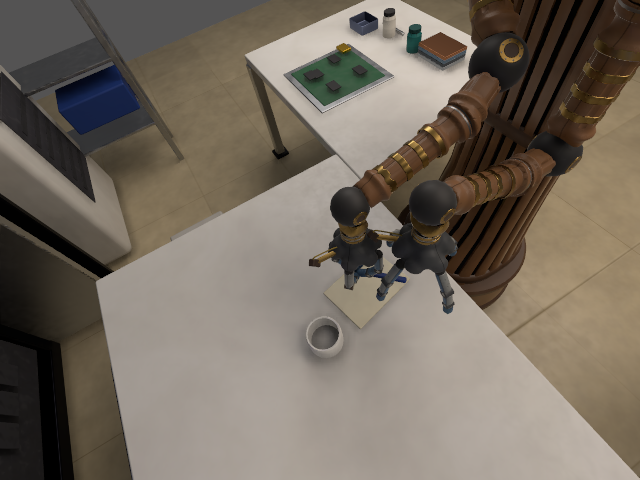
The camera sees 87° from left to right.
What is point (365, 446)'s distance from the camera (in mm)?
812

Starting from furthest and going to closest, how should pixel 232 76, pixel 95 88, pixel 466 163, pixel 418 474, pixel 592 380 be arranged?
pixel 232 76, pixel 95 88, pixel 592 380, pixel 466 163, pixel 418 474

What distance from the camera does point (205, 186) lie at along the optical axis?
2.426 meters

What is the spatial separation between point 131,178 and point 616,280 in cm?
314.4

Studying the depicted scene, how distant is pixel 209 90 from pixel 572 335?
3236 mm

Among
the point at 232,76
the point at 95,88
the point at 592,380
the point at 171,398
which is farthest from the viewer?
the point at 232,76

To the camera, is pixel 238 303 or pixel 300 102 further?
pixel 300 102

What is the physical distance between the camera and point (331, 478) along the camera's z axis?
788mm

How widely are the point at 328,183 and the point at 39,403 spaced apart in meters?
1.633

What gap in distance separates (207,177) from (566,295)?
7.627 feet

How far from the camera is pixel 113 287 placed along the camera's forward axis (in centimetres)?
117.0

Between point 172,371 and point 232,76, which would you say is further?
point 232,76

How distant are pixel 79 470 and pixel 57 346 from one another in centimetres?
67.5

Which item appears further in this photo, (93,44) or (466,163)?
(93,44)

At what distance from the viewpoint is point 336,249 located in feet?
2.578

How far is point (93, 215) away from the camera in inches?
74.58

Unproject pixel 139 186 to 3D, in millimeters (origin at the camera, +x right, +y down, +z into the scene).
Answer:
(-1365, -404, 2530)

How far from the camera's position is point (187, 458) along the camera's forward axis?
2.803ft

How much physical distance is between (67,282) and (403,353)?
1661 millimetres

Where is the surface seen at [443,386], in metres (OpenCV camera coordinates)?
(0.316, 0.375, 0.856)

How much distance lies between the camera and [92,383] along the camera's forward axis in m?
1.765

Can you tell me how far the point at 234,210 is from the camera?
127.7 centimetres

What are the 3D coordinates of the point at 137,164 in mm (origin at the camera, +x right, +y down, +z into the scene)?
(-1457, -603, 2672)
